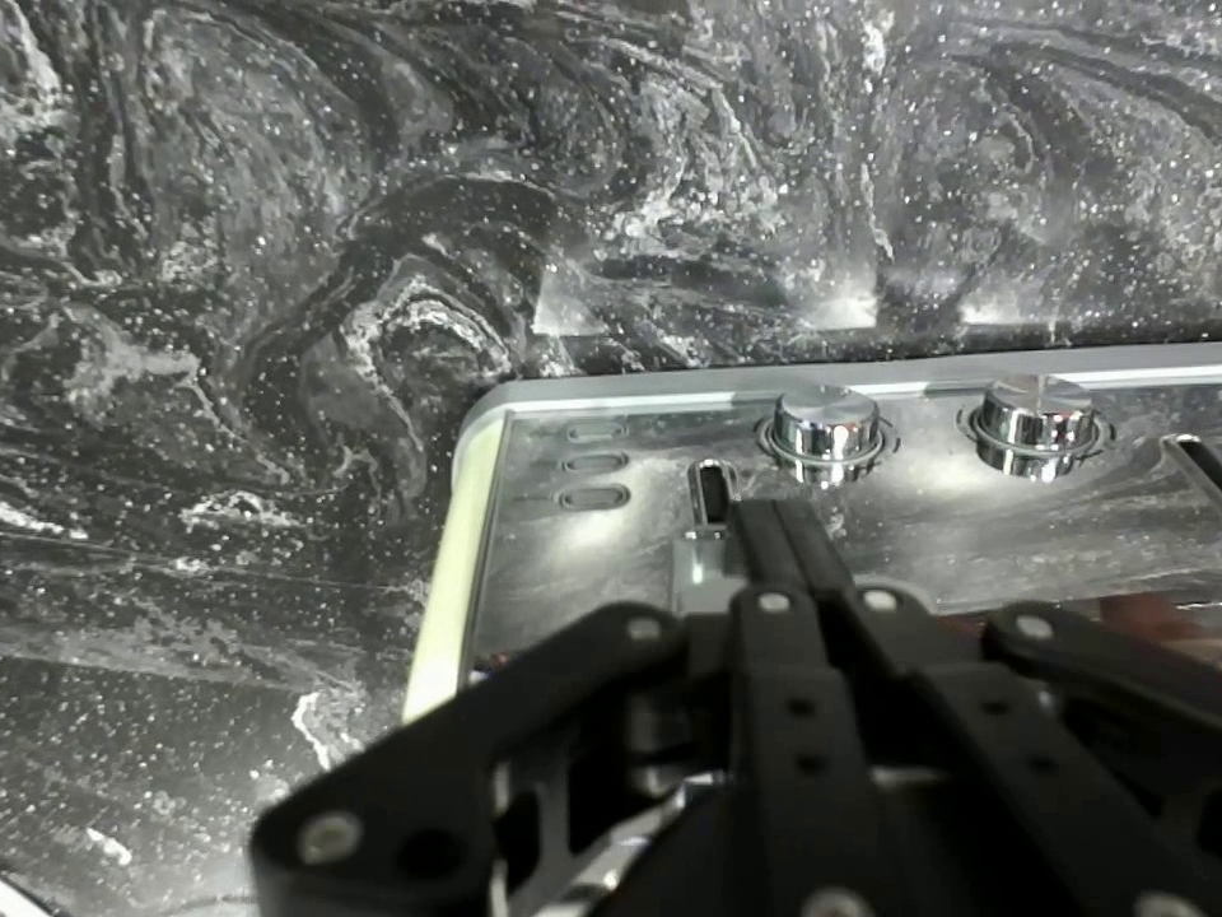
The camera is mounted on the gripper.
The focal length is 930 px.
(1) Does the round knob at (825, 422) fit in 4 cm of space side to side? (Y/N)
Solution: Y.
